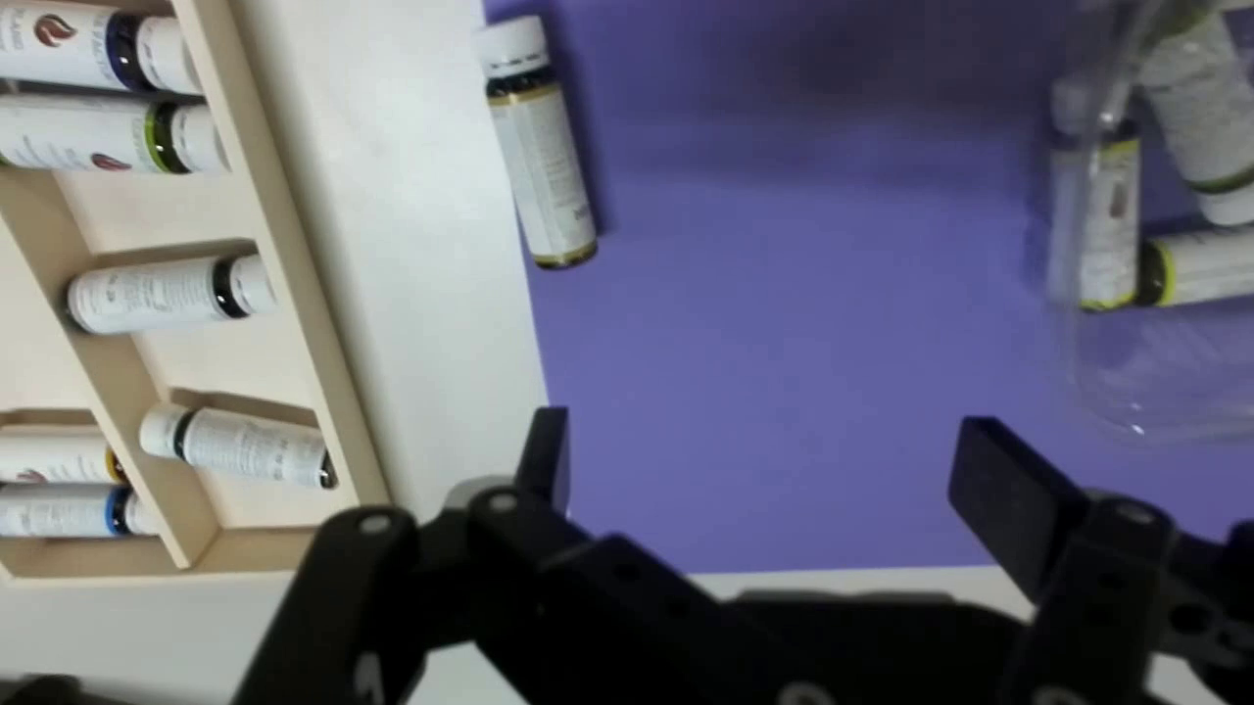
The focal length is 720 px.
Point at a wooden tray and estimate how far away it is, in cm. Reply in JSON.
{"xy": [259, 365], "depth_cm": 29.7}
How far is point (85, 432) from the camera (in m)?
0.30
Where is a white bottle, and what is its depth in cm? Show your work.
Position in the image: (223, 442)
Edges: (141, 426), (329, 461)
Size in pixels = sqrt((329 - 141)^2 + (461 - 426)^2) = 191 px
True size ≈ 7.8 cm
Depth = focal length * true size / size in pixels = 720 * 7.8 / 191 = 29.4 cm
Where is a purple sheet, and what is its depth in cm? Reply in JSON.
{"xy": [798, 314], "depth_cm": 28.2}
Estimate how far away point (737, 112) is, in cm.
24.4
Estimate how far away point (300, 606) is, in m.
0.09
